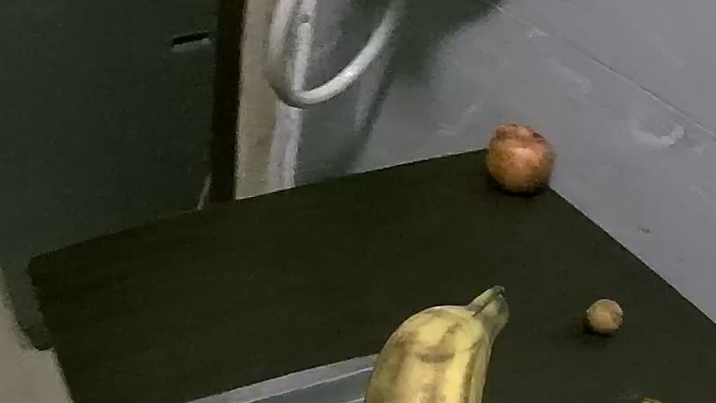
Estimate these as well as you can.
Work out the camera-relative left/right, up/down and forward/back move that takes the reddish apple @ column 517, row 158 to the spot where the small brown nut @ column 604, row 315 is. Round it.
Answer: right by 2 in, then down by 6 in, then back by 4 in
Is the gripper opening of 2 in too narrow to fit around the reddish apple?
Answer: yep
